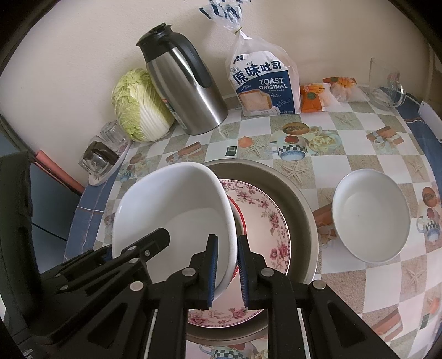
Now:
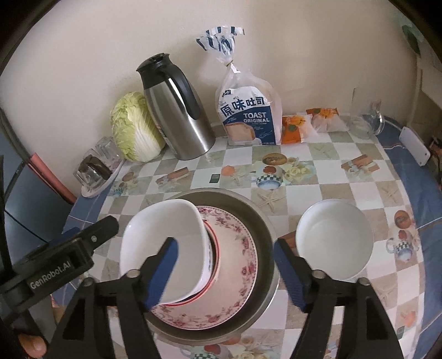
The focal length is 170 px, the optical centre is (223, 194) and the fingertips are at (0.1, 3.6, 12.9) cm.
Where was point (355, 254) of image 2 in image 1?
[393, 232]
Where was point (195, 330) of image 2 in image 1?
[218, 328]
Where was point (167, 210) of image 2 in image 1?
[178, 176]
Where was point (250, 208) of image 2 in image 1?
[278, 180]
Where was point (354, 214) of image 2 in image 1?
[391, 187]
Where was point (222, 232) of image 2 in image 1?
[245, 208]
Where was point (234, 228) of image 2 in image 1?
[259, 203]
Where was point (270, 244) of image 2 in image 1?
[305, 221]
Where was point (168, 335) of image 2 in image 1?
[188, 334]
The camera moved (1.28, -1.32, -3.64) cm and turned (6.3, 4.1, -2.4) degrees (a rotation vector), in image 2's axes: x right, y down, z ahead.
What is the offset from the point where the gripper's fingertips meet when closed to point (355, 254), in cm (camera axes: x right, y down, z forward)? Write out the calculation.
Same point in image 1: (393, 232)
Lens distortion: too large to triangulate
Depth ~ 16.6 cm
Right of the camera ~ 17.7 cm
Down from the camera ~ 8.1 cm
From the fingertips = (right, down, depth) - fingertips = (17.7, 8.1, 16.6) - (0.1, 3.6, 12.9) = (17.6, 4.5, 3.7) cm
Between the fingers? no
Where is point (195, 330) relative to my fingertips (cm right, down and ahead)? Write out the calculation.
Same point in image 1: (218, 328)
Lens distortion: too large to triangulate
Depth ~ 15.2 cm
Right of the camera ~ -3.4 cm
Down from the camera ~ 16.3 cm
From the fingertips = (right, down, depth) - fingertips = (-3.4, 16.3, 15.2) - (0.1, 3.6, 12.9) = (-3.5, 12.7, 2.3) cm
Between the fingers? no
